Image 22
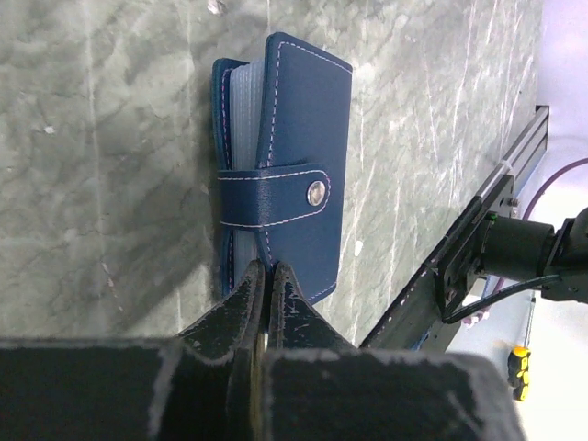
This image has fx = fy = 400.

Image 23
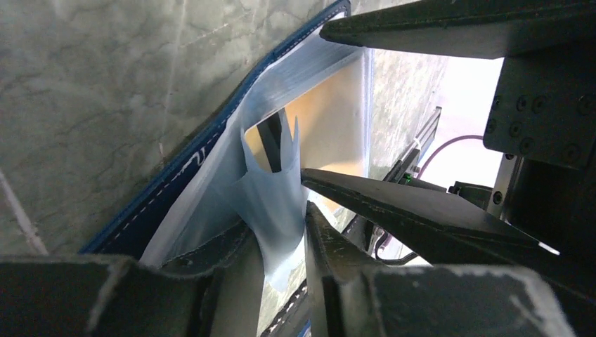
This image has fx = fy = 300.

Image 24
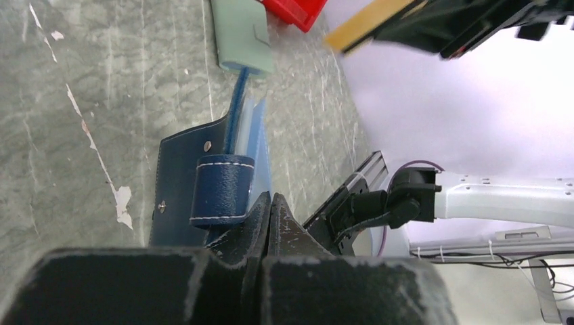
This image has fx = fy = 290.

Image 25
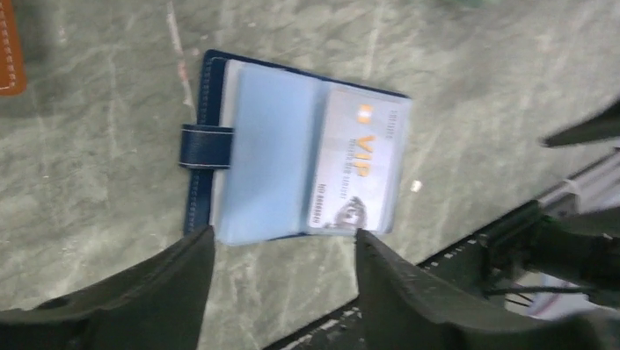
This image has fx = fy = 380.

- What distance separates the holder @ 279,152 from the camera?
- That's 21.6 centimetres.
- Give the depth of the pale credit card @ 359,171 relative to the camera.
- 24.6 centimetres or so.
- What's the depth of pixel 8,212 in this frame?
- Maybe 16.0 centimetres.
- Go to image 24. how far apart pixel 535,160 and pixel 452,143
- About 15.8 centimetres apart.
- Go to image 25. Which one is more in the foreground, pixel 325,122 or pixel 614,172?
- Pixel 325,122 is nearer.
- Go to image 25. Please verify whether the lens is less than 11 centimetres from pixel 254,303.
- Nope.
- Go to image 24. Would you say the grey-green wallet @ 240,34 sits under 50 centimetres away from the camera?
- Yep.
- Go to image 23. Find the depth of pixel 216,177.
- The depth is 11.2 centimetres.
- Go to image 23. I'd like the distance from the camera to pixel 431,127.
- Pixel 431,127 sits about 59.0 centimetres away.
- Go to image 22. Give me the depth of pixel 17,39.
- About 10.5 centimetres.
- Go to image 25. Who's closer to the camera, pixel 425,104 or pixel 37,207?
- Pixel 37,207 is nearer the lens.
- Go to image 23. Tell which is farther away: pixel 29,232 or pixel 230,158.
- Pixel 230,158 is more distant.
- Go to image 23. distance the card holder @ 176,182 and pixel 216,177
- 1.6 centimetres
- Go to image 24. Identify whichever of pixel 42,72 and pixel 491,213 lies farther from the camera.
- That's pixel 491,213.
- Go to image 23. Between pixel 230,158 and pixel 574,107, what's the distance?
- Straight line: 11.8 centimetres.
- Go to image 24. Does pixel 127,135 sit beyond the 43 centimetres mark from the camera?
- Nope.
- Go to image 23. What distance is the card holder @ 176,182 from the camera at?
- Its depth is about 10.0 centimetres.
